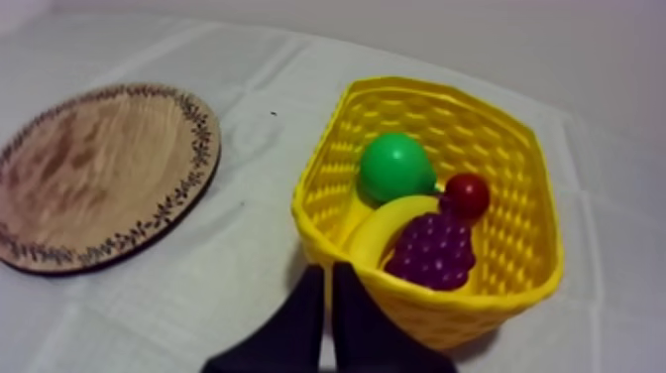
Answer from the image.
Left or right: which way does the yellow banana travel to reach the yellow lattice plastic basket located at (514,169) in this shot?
Right
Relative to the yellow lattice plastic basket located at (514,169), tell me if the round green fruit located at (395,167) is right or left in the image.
Left
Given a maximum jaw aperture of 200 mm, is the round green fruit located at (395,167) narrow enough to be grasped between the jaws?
Yes
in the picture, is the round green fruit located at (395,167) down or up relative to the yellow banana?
Up
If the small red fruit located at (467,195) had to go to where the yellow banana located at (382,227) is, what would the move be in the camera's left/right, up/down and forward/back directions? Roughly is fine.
Left by 85 mm, down by 25 mm, back by 39 mm
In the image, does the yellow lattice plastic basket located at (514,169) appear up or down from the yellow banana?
Up
